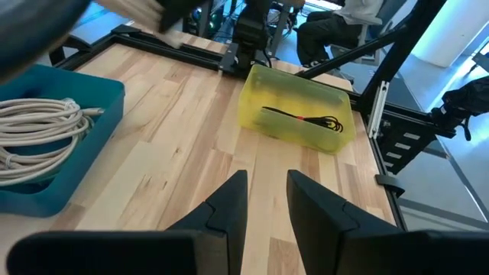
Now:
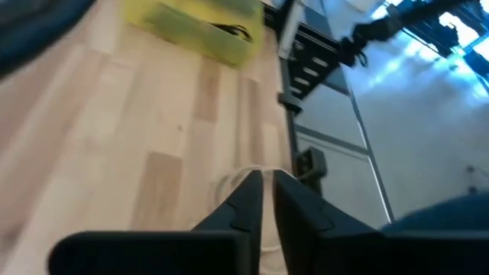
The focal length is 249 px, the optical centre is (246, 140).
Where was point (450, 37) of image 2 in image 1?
out of view
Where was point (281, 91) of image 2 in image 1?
[378, 172]
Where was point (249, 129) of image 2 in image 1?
hidden
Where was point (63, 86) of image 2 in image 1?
[205, 184]
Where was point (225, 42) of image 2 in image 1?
[321, 135]
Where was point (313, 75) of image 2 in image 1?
[405, 148]
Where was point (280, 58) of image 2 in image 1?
[371, 139]
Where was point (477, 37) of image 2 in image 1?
out of view
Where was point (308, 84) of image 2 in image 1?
[400, 157]
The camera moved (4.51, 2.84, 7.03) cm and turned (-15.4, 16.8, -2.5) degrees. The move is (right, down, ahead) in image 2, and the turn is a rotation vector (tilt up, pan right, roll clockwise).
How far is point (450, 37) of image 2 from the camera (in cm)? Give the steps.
Match in image 1: out of view, so can't triangulate
Depth ≈ 413.7 cm
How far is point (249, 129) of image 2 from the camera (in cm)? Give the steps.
Match in image 1: hidden, so can't triangulate
Depth ≈ 42.8 cm
